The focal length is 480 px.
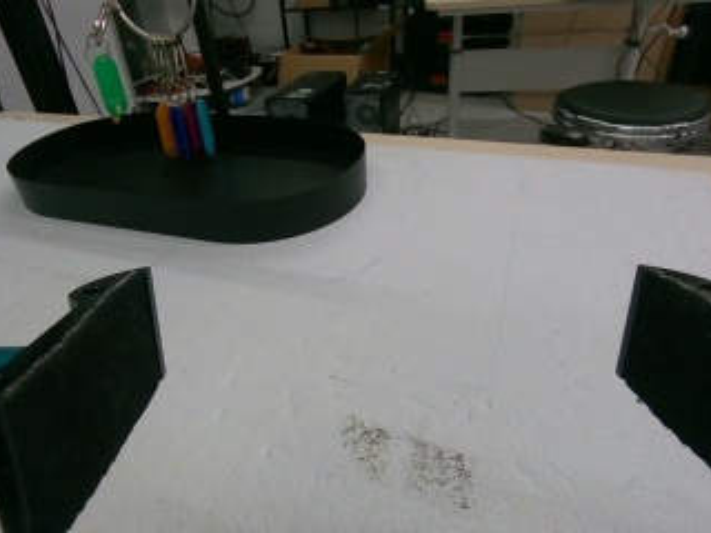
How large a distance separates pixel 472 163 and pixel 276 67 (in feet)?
8.952

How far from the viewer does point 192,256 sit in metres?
0.296

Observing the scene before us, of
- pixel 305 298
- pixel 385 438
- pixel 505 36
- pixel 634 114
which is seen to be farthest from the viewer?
pixel 505 36

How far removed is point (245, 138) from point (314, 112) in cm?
134.4

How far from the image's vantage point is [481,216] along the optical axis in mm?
320

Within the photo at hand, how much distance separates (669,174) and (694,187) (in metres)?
0.023

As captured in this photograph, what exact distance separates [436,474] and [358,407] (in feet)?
0.133

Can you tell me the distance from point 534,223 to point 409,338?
5.29 inches

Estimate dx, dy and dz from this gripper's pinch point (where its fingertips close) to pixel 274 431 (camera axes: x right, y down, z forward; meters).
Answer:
(-0.036, 0.058, 0.075)

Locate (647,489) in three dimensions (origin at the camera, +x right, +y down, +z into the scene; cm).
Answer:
(9.7, 7.4, 16.3)

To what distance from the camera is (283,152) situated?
16.69 inches

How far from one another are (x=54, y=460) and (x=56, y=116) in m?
0.653

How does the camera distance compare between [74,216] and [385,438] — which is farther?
[74,216]

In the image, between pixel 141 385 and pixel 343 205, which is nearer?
pixel 141 385

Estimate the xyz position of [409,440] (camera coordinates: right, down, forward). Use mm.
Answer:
(20, 66, 183)

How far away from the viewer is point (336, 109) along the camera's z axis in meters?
1.855

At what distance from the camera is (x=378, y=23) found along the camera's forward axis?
108.68 inches

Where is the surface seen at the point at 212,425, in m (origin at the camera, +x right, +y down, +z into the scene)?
(-0.058, 0.064, 0.192)

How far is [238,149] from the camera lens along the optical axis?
43.5cm

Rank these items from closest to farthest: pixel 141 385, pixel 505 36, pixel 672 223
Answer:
pixel 141 385 → pixel 672 223 → pixel 505 36

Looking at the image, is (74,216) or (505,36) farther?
(505,36)

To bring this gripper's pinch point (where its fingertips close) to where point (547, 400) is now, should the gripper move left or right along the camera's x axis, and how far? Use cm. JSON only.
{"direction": "right", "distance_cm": 7.2}

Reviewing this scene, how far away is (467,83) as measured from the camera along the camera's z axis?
6.037ft

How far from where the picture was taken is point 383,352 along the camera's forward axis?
0.222 metres

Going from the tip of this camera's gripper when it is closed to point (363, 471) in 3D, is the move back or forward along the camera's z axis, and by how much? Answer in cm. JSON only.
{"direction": "forward", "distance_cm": 6.0}

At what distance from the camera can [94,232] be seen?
330 millimetres

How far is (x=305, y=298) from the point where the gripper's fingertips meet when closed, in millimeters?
147
